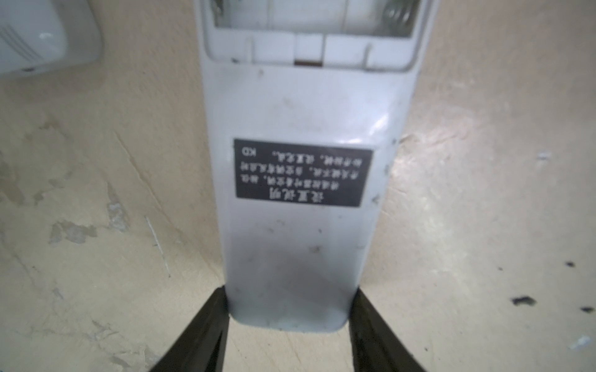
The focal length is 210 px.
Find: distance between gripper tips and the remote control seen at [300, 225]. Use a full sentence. The separation between the fingertips and the remote control seen at [300, 225] measures 4.7 cm.
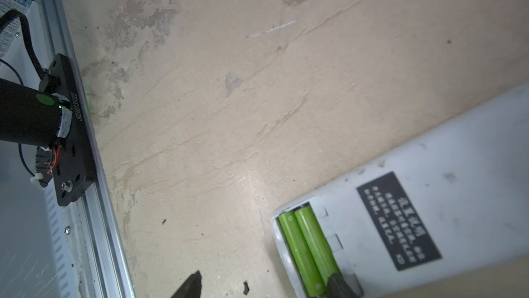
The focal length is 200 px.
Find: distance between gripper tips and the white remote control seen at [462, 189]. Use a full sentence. The separation between the fingertips and the white remote control seen at [462, 189] measures 9.3 cm.
